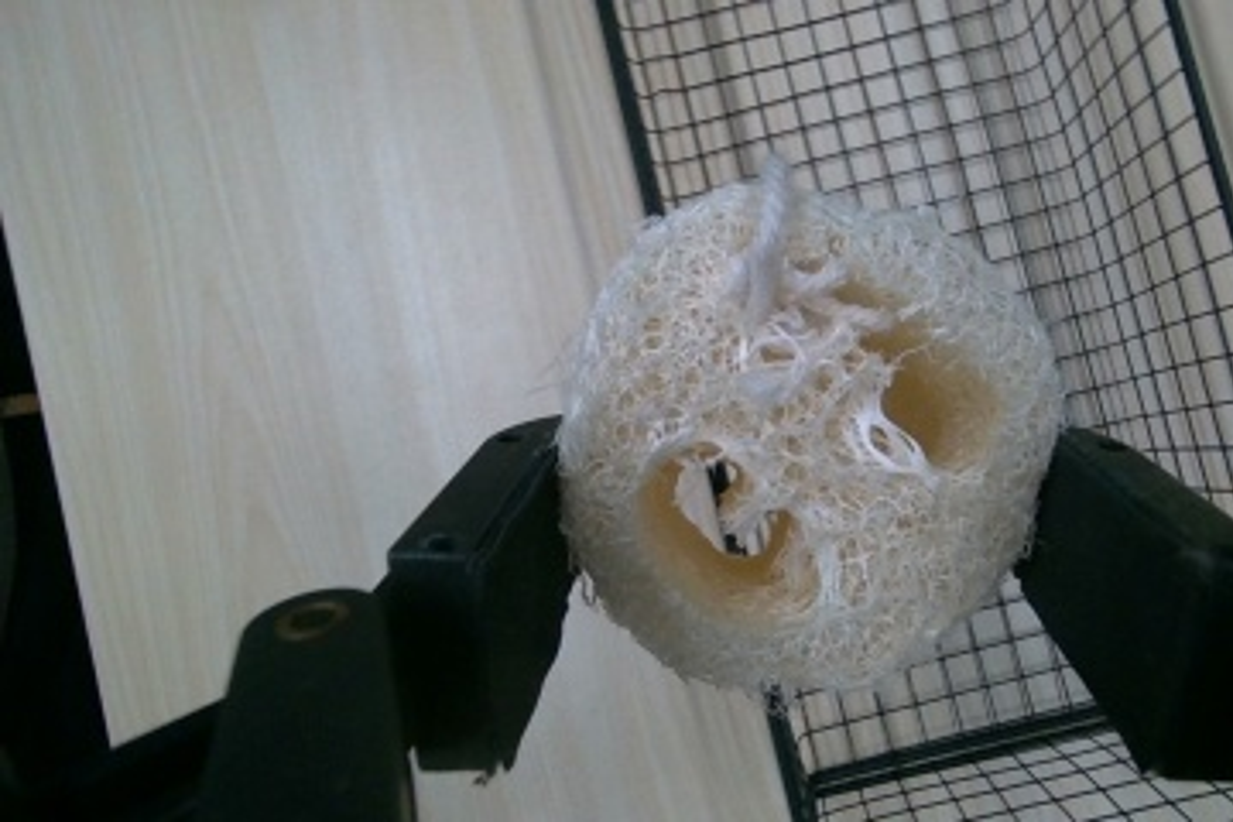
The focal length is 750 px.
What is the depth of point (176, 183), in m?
0.278
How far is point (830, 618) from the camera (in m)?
0.082
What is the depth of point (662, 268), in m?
0.080
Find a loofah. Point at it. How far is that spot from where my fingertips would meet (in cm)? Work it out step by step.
Where the fingertips would meet: at (783, 454), depth ≈ 11.2 cm
Loofah: at (813, 399), depth ≈ 7.9 cm
Forward = object depth − fingertip depth = 7.9 − 11.2 = -3.3 cm
Right of the fingertips ≈ 0.1 cm
Down from the fingertips ≈ -0.8 cm
Distance = √(forward² + right² + down²) = √((-3.3)² + 0.1² + (-0.8)²) = 3.4 cm
